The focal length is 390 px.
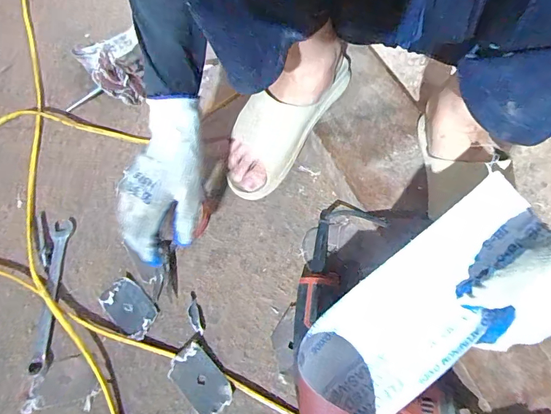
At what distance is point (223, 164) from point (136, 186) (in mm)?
166

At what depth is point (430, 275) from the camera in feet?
1.15

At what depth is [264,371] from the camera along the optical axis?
1.445 ft

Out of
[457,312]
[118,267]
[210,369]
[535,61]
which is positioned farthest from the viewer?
[118,267]

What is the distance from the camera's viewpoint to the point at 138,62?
639mm

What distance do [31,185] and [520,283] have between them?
0.57 meters

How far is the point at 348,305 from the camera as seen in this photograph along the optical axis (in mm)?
375

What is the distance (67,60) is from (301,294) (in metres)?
0.53

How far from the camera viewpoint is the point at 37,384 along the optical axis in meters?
0.43

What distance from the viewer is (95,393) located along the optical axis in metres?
0.43

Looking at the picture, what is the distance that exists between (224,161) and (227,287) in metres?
0.17

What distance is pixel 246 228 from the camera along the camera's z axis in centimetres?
51.4

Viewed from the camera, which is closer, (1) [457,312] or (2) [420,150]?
(1) [457,312]

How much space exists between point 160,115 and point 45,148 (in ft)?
0.86

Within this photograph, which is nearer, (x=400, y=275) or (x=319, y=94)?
(x=400, y=275)

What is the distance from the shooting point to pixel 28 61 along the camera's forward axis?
2.060 ft

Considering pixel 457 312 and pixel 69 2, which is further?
pixel 69 2

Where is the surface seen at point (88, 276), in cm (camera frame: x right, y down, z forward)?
(-23.2, 8.7, 48.5)

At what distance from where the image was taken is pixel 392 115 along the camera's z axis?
0.52 meters

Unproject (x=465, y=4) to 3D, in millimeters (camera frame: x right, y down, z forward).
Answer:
(149, -159, 308)

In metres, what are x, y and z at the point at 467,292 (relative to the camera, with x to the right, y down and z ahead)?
(0.161, 0.072, 0.329)

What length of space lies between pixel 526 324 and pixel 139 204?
0.35 meters

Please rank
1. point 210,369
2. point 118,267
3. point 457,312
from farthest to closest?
1. point 118,267
2. point 210,369
3. point 457,312
